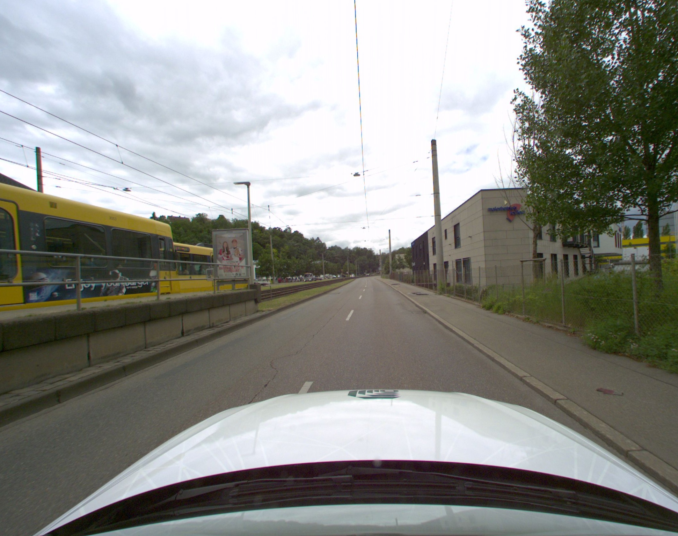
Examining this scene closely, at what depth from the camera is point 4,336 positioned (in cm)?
417

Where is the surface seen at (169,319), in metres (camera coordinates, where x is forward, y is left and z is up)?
(7.36, 3.75, -1.15)

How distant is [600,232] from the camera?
6.62 meters

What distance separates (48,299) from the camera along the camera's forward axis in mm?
7399

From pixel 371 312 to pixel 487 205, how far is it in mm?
15327

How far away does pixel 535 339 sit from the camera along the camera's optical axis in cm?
601

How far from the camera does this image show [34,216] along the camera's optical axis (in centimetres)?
728

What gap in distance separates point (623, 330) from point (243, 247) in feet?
38.8

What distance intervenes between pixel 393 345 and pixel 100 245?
26.5 ft

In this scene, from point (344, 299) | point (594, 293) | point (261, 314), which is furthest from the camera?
point (344, 299)

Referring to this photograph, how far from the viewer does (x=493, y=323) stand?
816 cm

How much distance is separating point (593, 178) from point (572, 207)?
938 millimetres

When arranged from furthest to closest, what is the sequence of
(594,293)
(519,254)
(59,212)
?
(519,254)
(59,212)
(594,293)

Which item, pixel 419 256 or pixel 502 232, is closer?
pixel 502 232

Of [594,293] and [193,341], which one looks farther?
[193,341]

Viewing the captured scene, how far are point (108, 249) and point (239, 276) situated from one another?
14.3 feet

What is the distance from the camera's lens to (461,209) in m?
27.5

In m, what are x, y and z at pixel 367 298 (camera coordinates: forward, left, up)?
(19.72, -1.89, -1.92)

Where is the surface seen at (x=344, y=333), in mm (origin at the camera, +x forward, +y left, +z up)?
(8208, -183, -1707)

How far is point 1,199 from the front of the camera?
6729mm

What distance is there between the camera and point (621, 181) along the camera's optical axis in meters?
5.46

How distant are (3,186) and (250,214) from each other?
654 centimetres

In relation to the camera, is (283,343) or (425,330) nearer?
(283,343)
